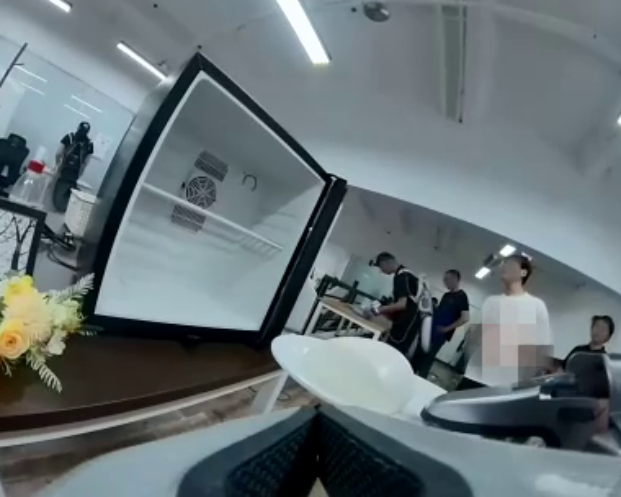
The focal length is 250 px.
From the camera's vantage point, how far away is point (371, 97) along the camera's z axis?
3094mm

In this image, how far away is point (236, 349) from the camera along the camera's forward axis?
1.776ft

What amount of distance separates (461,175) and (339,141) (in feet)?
5.39

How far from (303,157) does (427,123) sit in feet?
10.11

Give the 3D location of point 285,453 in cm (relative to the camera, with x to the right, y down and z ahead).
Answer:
(-1.0, 7.3, 7.0)

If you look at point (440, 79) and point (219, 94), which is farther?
point (440, 79)

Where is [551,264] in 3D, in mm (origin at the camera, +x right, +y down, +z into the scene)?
(2691, 80, 2082)

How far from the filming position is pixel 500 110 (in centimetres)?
225.9

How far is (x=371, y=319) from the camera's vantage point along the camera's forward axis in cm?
269.3

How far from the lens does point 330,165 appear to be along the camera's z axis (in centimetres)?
330.5

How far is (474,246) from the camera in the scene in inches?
159.49

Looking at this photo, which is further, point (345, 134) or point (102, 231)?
point (345, 134)

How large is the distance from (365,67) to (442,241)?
3.17 m

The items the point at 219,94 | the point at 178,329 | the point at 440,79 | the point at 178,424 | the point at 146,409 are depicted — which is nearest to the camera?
the point at 146,409

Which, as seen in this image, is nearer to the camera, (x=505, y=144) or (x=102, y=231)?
(x=102, y=231)

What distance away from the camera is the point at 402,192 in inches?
112.09

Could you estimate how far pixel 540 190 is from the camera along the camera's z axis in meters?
2.16

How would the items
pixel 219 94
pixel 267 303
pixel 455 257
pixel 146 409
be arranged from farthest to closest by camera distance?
1. pixel 455 257
2. pixel 267 303
3. pixel 219 94
4. pixel 146 409

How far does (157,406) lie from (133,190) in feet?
1.07

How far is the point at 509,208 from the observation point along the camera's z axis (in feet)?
7.52

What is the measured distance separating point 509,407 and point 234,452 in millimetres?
144

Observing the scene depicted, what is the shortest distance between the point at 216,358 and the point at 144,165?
0.38m

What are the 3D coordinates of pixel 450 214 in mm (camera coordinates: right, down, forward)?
(1560, -411, 2559)
